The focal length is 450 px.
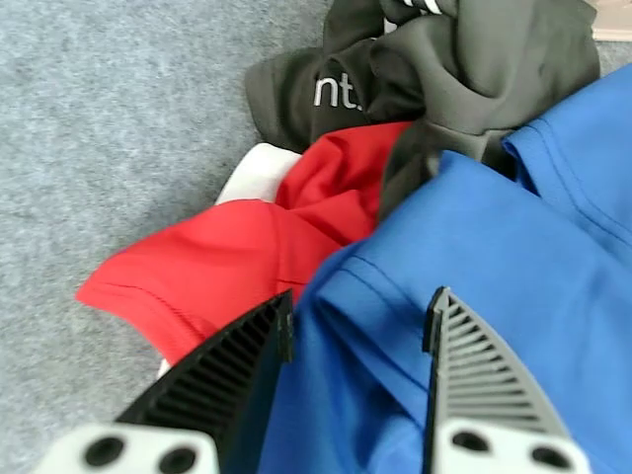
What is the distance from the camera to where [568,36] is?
0.607 feet

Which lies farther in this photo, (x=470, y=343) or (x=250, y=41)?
(x=250, y=41)

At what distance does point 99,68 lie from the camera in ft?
0.688

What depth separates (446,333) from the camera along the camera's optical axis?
10.3 cm

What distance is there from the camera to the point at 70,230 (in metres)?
0.201

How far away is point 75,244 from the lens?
20.1cm

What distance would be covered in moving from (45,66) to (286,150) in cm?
11.7

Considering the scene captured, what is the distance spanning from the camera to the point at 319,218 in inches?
6.80

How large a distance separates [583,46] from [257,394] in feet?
0.635

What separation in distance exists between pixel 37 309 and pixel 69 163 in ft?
0.216

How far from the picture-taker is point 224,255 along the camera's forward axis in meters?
0.165

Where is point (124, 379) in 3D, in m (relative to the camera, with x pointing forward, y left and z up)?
(0.199, 0.081, -0.064)

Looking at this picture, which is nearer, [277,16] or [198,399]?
[198,399]

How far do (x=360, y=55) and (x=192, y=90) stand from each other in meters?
0.082

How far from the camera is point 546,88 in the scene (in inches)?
7.16

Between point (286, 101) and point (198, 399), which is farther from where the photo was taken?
point (286, 101)

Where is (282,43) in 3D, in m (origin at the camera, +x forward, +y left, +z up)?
(0.227, 0.013, 0.096)

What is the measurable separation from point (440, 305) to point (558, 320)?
0.180ft

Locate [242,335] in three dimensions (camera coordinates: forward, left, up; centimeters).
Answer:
(10.8, 1.6, -2.4)

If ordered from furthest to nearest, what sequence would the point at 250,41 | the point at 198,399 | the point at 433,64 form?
the point at 250,41 > the point at 433,64 > the point at 198,399

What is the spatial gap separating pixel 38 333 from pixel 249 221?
109mm

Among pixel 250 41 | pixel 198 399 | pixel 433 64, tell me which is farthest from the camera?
pixel 250 41

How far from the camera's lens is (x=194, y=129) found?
0.216m
